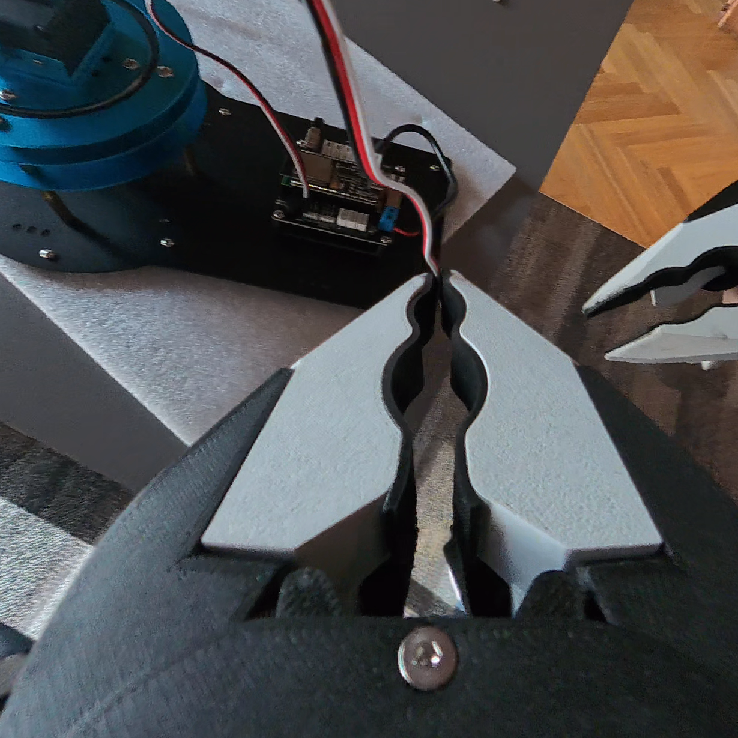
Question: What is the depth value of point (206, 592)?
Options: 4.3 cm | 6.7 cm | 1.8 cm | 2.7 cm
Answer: 6.7 cm

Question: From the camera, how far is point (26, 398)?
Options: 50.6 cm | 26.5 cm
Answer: 26.5 cm

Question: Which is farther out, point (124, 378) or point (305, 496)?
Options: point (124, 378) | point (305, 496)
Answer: point (124, 378)

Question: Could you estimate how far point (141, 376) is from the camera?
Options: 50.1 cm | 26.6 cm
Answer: 26.6 cm

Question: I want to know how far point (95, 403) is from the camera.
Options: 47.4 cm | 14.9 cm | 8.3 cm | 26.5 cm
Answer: 26.5 cm

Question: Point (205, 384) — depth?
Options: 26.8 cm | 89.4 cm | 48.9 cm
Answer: 26.8 cm

